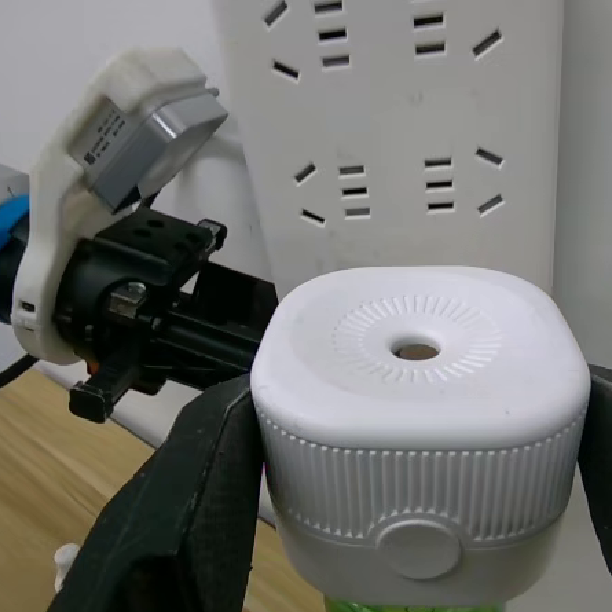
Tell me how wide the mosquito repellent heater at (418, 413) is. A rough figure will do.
Approx. 5 cm.
